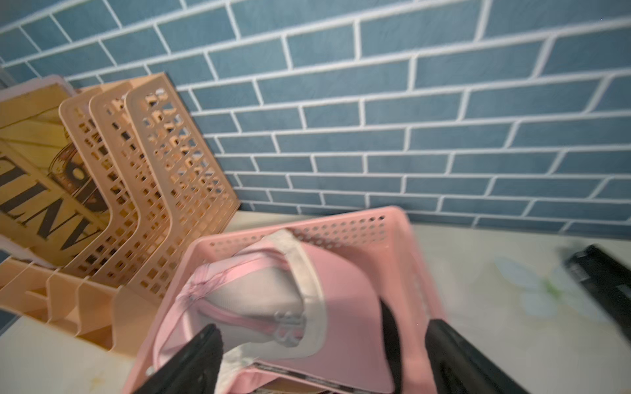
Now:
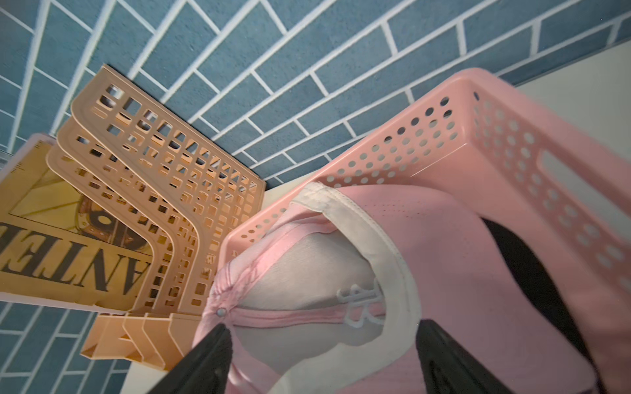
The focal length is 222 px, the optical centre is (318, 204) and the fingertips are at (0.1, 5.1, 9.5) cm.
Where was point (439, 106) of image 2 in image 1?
[378, 219]
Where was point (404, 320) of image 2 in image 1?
[312, 343]
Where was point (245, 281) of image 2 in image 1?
[215, 282]
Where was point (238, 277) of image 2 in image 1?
[211, 277]
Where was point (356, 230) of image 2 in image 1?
[302, 275]
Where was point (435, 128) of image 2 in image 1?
[372, 230]
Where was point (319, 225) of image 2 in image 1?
[279, 262]
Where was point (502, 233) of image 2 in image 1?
[387, 311]
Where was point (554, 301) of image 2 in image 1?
[396, 360]
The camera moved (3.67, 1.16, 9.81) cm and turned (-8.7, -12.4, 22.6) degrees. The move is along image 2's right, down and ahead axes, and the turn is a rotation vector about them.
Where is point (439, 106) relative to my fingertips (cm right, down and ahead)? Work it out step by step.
Same point in image 1: (378, 219)
Lens distortion: small, but non-square pixels can throw off triangulation
Depth by eye ≈ 22.4 cm
Right of the camera ≈ 12.3 cm
Down from the camera ≈ -9.2 cm
From the fingertips = (right, down, depth) - fingertips = (12.3, -9.2, 22.4) - (0.1, 5.1, 9.5) = (12.2, -14.3, 12.9) cm
Would closing now pinch that exact spot? no
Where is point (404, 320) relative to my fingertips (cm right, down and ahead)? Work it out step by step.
Same point in image 1: (312, 343)
Lens distortion: small, but non-square pixels can throw off triangulation
Depth by eye ≈ 14.0 cm
Right of the camera ≈ 5.4 cm
Down from the camera ≈ 6.9 cm
From the fingertips = (right, down, depth) - fingertips = (5.4, 6.9, 14.0) - (0.1, 5.1, 9.5) = (5.3, 1.8, 4.5) cm
Would closing now pinch that exact spot? no
